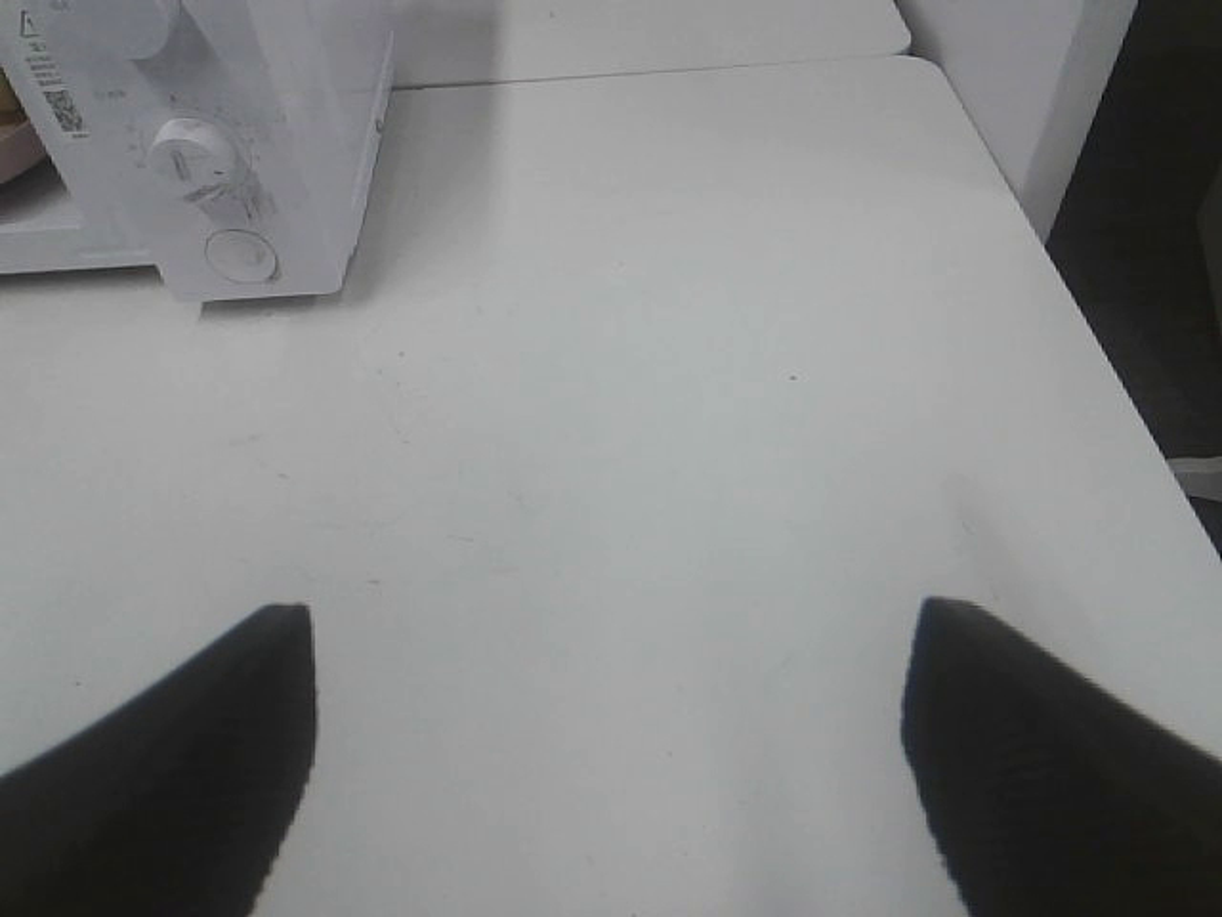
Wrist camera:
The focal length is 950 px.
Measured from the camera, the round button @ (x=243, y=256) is 19.9 inches away.
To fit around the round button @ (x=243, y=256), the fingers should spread 1.4 inches.
